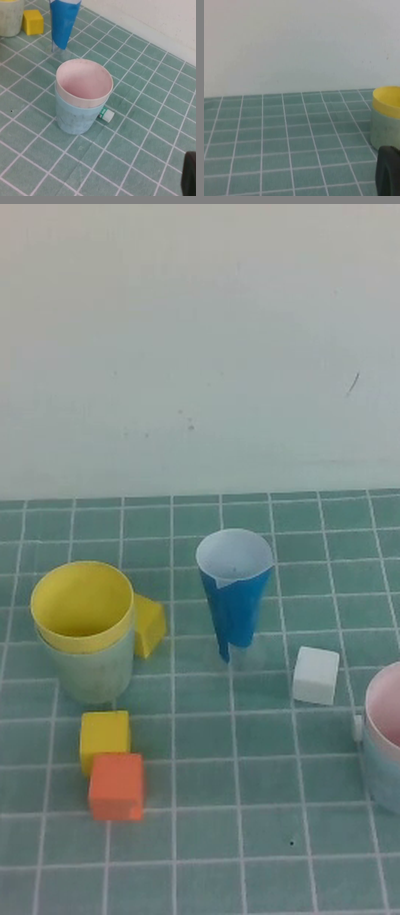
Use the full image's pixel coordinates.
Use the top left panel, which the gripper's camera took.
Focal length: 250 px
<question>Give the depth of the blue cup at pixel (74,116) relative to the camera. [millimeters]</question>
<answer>351 millimeters</answer>
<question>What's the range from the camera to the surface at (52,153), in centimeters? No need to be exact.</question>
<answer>37 centimeters</answer>
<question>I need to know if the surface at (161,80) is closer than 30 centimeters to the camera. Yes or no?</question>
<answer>no</answer>
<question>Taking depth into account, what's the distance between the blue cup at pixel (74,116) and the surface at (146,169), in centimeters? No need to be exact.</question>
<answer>15 centimeters</answer>
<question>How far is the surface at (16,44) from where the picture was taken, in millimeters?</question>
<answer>512 millimeters</answer>
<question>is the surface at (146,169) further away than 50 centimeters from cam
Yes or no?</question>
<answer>no</answer>
